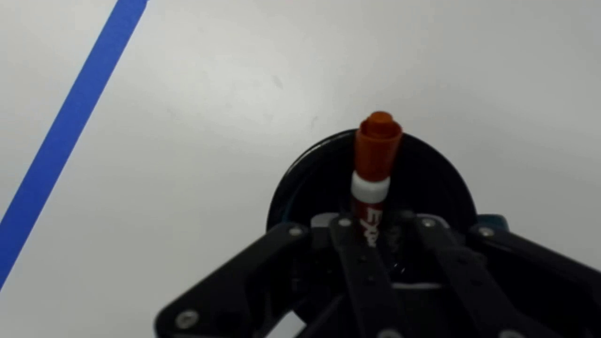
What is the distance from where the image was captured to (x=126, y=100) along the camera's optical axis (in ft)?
0.87

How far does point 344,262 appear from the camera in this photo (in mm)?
97

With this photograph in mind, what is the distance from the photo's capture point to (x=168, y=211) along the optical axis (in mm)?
254

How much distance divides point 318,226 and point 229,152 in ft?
0.47

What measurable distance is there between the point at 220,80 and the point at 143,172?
9.1 cm

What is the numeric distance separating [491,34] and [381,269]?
0.26 meters

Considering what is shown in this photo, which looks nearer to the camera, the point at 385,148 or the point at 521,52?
the point at 385,148

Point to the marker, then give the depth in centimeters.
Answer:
(371, 187), 14.7 centimeters

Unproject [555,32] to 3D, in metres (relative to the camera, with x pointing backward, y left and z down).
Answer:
(-0.273, -0.201, -0.109)

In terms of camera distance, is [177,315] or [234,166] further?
[234,166]

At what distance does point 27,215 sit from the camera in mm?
254

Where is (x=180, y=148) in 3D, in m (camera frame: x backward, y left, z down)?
(-0.260, 0.093, -0.017)

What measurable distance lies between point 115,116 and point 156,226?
9.1 cm

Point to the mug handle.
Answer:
(493, 220)

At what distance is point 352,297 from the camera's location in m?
0.08

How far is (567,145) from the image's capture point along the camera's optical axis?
260 millimetres

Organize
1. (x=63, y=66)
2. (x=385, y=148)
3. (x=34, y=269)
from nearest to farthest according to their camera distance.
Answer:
(x=385, y=148)
(x=34, y=269)
(x=63, y=66)

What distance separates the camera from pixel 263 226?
0.25 m

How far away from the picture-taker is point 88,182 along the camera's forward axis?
0.843 feet
